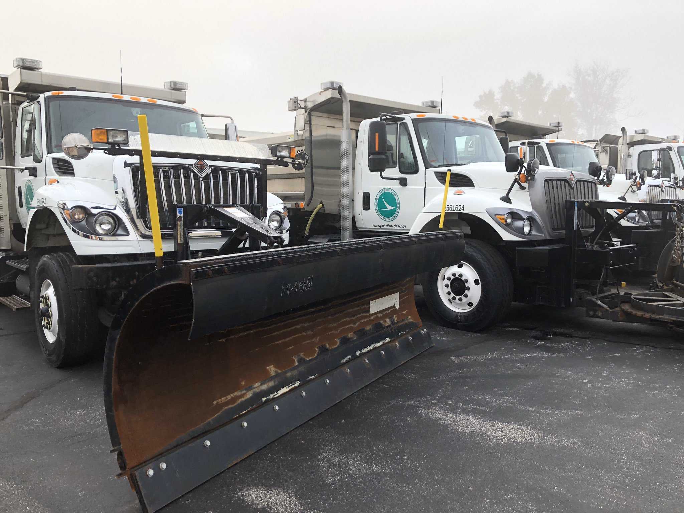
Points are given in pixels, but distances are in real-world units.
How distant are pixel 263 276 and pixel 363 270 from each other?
3.37 feet

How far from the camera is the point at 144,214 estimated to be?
4348 millimetres

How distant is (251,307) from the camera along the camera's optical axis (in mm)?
2629

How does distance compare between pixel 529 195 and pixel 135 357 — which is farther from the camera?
pixel 529 195

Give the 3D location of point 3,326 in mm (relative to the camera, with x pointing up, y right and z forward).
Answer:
(-846, -4097, 6305)

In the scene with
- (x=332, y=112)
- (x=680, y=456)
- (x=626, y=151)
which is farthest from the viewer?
(x=626, y=151)

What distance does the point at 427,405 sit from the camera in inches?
149

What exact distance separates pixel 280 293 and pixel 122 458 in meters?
1.10

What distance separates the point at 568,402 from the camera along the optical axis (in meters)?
3.81

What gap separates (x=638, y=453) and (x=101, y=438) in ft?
10.8

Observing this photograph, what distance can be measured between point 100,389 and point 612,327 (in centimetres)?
545

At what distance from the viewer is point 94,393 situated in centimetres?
414

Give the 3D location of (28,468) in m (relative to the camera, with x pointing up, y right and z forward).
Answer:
(-1.22, -1.80, 3.00)

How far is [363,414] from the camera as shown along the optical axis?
363cm

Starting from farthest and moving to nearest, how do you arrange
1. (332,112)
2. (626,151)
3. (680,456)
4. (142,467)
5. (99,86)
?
(626,151) > (332,112) > (99,86) > (680,456) > (142,467)

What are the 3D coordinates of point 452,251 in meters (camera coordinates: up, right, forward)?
(0.04, 1.00, 4.74)

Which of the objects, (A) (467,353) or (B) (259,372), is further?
(A) (467,353)

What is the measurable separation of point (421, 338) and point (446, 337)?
2.32 ft

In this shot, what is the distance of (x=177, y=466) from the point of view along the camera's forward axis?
2.67 metres

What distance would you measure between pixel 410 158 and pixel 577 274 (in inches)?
92.2

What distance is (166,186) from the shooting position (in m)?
4.43

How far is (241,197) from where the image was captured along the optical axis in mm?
4906
